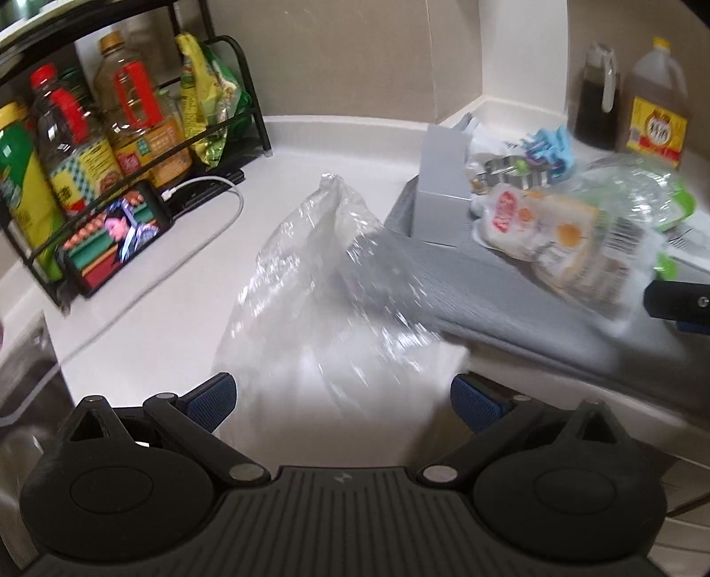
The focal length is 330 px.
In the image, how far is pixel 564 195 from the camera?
218 mm

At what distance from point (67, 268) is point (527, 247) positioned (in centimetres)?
48.8

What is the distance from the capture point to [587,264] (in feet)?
0.62

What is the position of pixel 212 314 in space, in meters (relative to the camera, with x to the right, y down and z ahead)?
(-0.118, 0.012, 0.269)

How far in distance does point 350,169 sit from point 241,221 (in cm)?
15.9

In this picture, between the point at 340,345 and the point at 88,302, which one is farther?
the point at 88,302

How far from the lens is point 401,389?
198 millimetres

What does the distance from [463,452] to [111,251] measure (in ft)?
1.42

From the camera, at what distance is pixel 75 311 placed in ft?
1.01

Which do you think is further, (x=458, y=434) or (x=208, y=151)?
(x=208, y=151)

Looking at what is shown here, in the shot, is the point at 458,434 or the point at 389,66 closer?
the point at 458,434

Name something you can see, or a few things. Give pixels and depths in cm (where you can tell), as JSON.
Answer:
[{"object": "lit phone", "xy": [116, 240], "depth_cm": 33.6}, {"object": "crumpled clear plastic bag", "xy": [324, 289]}]

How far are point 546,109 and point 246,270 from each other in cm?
52.5

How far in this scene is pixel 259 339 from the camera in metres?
0.24

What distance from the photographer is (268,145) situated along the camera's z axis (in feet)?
1.61

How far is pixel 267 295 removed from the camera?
27.3 cm

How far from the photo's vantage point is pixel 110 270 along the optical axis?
335mm

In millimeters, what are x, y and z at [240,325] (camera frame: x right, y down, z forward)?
(-87, 20, 255)
